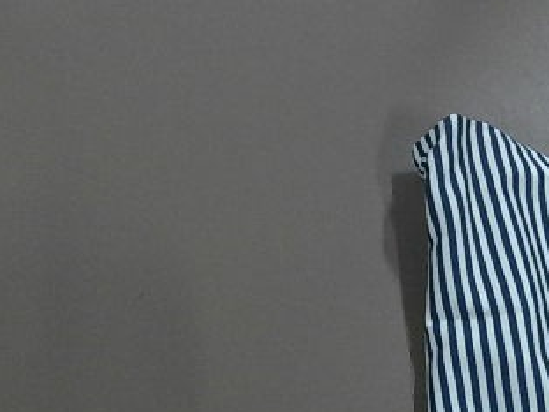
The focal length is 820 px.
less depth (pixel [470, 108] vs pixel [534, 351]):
pixel [534, 351]
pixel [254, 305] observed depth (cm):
34.3
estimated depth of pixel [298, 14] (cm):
40.1
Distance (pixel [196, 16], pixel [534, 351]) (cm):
21.9
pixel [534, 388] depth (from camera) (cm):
32.1
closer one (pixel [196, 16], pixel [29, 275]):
pixel [29, 275]
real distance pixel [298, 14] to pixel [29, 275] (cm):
17.3
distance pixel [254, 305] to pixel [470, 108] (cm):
14.2
